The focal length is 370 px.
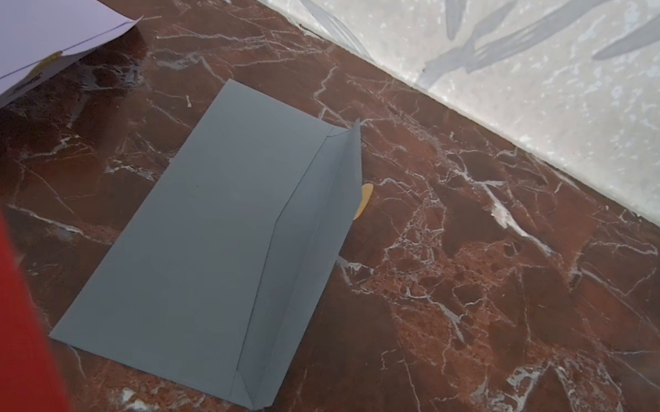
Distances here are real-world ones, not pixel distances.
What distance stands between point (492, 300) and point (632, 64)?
0.856ft

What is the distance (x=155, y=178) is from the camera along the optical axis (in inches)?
10.26

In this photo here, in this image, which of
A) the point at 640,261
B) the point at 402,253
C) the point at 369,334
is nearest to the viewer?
the point at 369,334

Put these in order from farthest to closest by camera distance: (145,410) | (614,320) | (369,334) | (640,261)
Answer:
(640,261), (614,320), (369,334), (145,410)

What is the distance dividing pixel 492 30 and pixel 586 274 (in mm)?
237

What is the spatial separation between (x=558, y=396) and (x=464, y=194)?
165 mm

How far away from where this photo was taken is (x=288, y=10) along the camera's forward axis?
436 millimetres

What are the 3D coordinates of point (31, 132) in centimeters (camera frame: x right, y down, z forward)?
(-19.3, -4.3, 25.7)

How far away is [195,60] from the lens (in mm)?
332

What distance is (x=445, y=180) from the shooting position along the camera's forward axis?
13.21 inches

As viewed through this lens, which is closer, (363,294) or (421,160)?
(363,294)

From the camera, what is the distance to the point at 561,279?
0.309m

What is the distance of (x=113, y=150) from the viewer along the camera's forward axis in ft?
0.868

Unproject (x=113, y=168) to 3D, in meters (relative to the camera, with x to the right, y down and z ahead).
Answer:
(-0.142, -0.022, 0.257)

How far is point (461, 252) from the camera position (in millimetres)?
295

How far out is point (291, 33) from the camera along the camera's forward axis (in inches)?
15.35

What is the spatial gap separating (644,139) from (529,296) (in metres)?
0.237

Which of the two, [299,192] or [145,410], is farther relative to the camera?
[299,192]

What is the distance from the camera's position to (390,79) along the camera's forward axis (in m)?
0.394

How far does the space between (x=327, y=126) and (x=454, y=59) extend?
17.6cm

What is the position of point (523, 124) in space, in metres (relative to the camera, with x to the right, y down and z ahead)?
(0.222, -0.086, 0.419)

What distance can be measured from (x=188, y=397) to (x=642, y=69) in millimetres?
456

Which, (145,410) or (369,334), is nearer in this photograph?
(145,410)
